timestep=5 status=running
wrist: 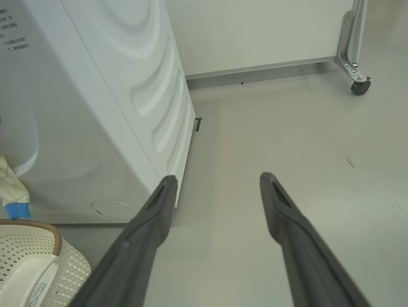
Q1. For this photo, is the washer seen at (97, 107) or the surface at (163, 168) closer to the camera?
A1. The washer seen at (97, 107) is closer to the camera.

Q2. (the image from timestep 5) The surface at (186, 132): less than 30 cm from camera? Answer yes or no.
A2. no

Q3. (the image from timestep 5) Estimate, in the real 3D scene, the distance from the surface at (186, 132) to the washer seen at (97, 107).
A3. The distance is about 36.6 cm.

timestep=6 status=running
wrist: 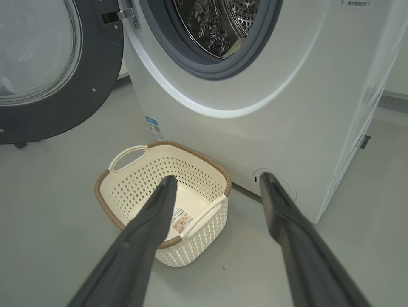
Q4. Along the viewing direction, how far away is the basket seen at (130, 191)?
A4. The camera is 55.8 cm from the basket seen at (130, 191).

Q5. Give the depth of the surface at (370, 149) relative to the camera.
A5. Around 60.0 cm.

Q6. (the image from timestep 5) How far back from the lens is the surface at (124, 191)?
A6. About 40.4 cm from the camera.

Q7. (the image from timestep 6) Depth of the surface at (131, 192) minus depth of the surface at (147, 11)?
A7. By about 12.5 cm.

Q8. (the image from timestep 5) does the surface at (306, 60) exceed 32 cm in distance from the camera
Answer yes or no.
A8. yes

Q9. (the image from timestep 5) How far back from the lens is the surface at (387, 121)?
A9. 59.3 cm from the camera.

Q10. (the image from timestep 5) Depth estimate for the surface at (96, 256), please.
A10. Depth: 49.4 cm.

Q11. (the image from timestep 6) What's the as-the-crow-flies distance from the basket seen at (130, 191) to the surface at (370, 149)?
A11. Straight line: 70.9 cm.

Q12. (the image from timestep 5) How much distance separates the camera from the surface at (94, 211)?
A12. It's 47.7 cm away.

